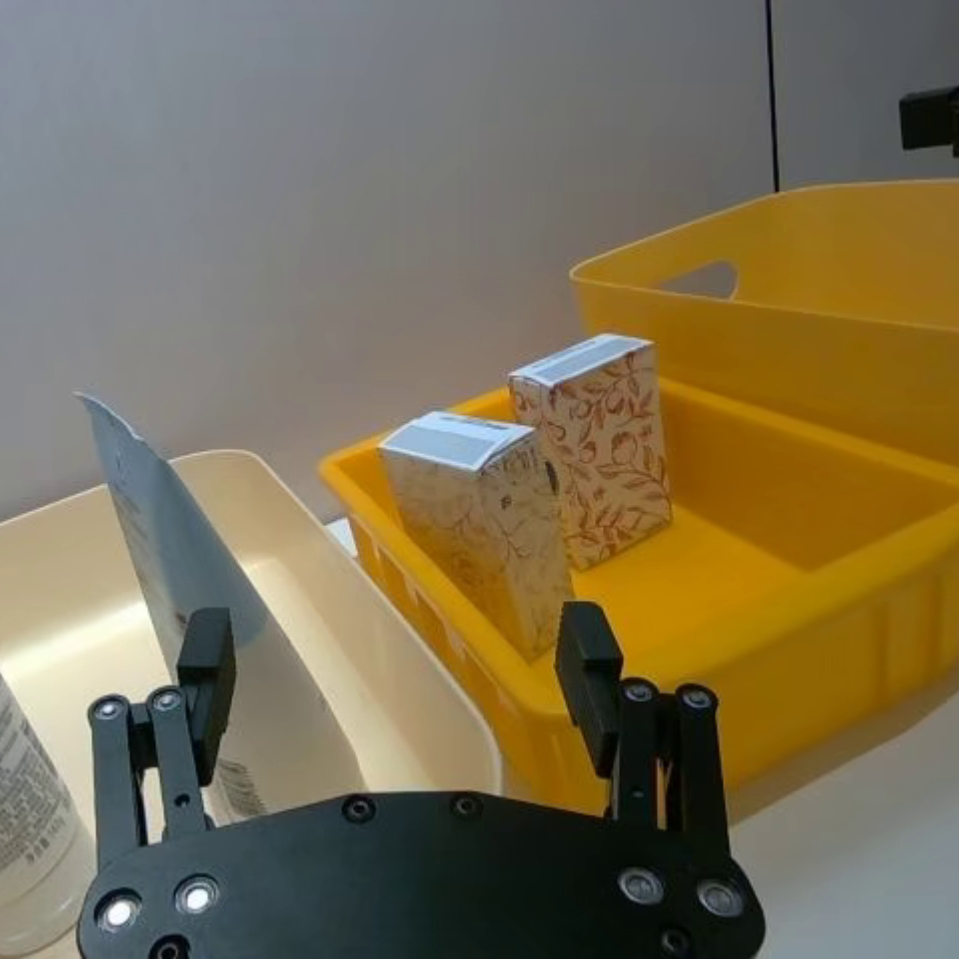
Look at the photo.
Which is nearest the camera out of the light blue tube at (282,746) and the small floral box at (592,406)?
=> light blue tube
